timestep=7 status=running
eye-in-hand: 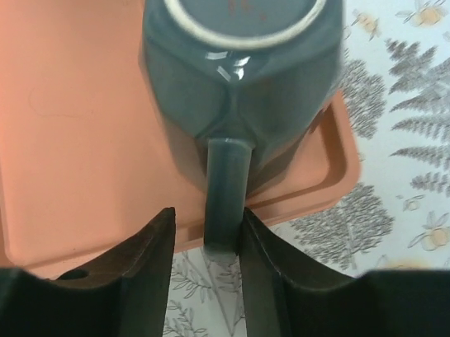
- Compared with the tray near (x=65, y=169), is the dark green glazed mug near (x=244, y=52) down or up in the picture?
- Up
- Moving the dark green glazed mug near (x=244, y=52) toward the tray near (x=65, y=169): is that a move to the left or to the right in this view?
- Left
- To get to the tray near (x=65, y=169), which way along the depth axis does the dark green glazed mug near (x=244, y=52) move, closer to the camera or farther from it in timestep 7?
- Farther
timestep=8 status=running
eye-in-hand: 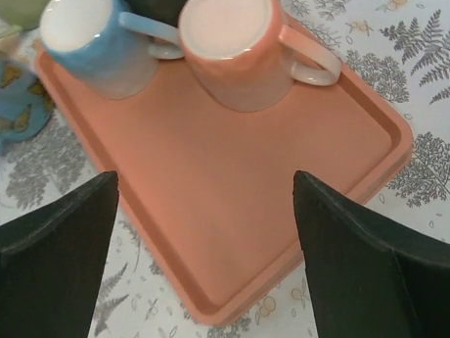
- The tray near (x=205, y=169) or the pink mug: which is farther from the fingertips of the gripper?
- The tray
